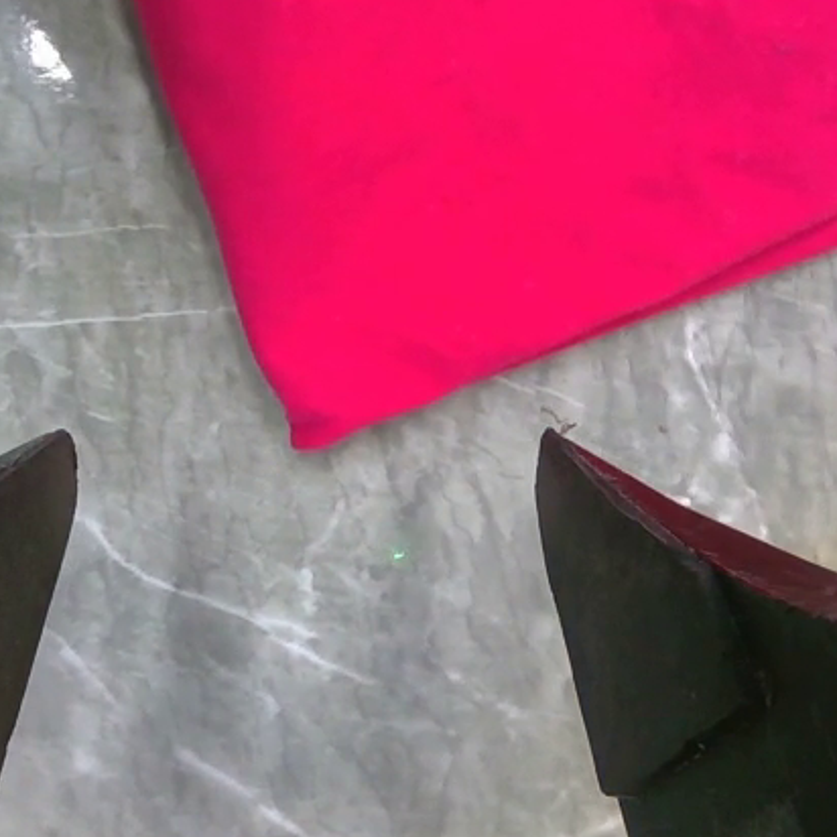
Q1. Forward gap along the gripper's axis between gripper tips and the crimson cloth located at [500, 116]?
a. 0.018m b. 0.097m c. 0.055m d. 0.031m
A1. b

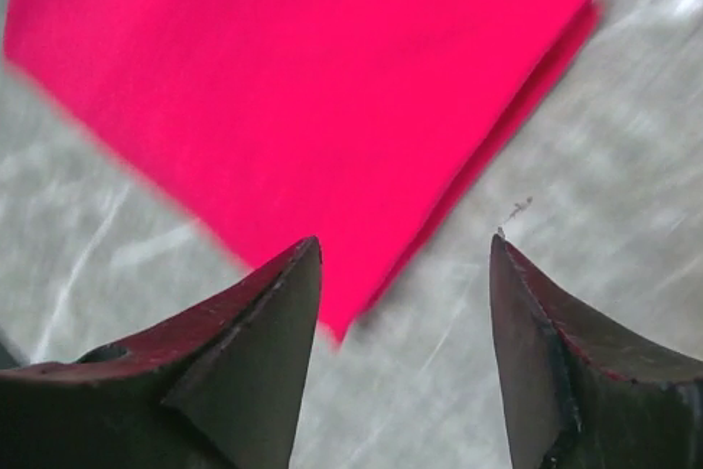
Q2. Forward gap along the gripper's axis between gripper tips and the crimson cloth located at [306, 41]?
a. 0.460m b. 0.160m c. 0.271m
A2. b

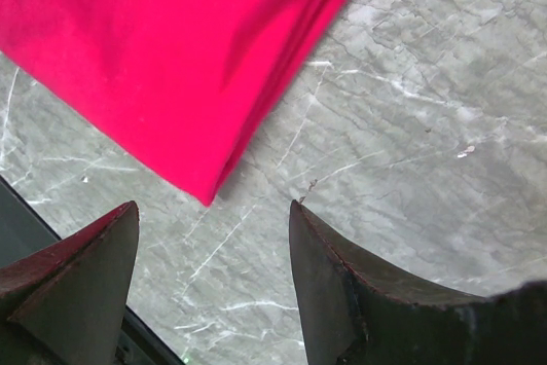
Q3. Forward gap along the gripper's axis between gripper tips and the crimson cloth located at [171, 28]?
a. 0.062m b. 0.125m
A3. b

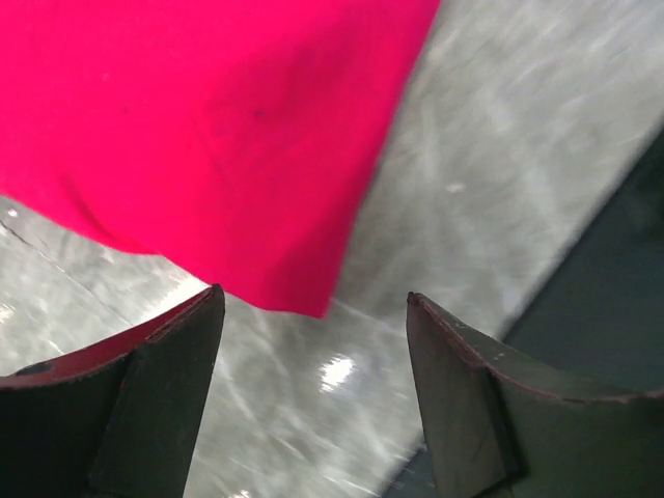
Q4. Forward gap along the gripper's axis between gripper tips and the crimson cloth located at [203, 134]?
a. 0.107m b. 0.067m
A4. a

